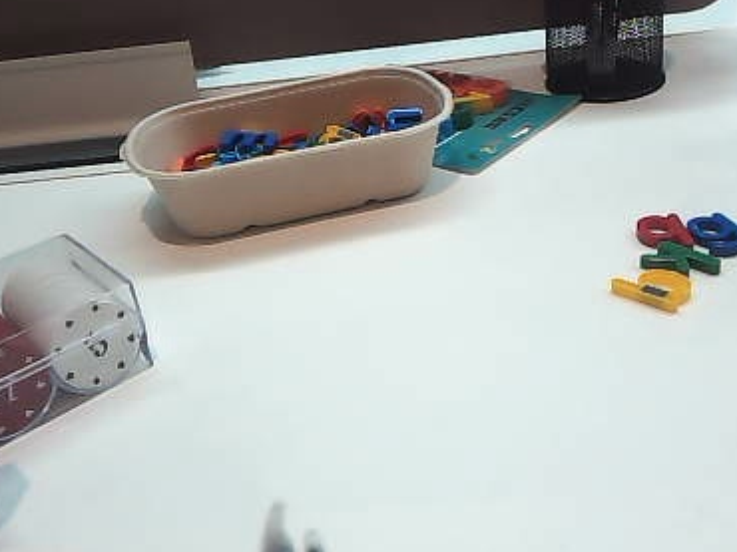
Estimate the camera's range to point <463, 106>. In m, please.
0.626
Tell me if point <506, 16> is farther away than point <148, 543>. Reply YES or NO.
YES.
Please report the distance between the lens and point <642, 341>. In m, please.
0.385
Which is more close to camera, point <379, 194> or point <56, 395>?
point <56, 395>
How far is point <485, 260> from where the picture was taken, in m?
0.457
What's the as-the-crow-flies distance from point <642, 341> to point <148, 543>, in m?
0.211
